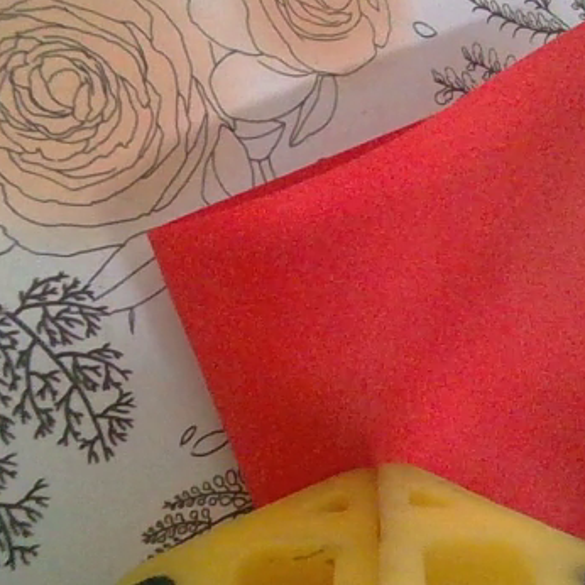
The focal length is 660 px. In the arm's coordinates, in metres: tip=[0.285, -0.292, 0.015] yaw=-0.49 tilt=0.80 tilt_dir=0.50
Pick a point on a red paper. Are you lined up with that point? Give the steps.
Red paper: pixel (448, 301)
Going straight down, the gripper lands at: (367, 499)
Offset right in the image ≈ 0.014 m
Offset up in the image ≈ 0.030 m
Image right, in the arm's axes = (cos(yaw), sin(yaw)) = (cos(-0.49), sin(-0.49)) = (0.882, -0.471)
Image up, in the arm's axes = (-sin(yaw), cos(yaw)) = (0.471, 0.882)
Move = offset right × image right + offset up × image up = 0.014 × (0.882, -0.471) + 0.030 × (0.471, 0.882) = (0.026, 0.020) m
Target = tip + move = (0.285, -0.292) + (0.026, 0.020) = (0.311, -0.272) m
Distance to move = √(0.026² + 0.020²) = 0.033 m
Lined up (within 0.02 m)? 0.033 ≥ 0.02, so no
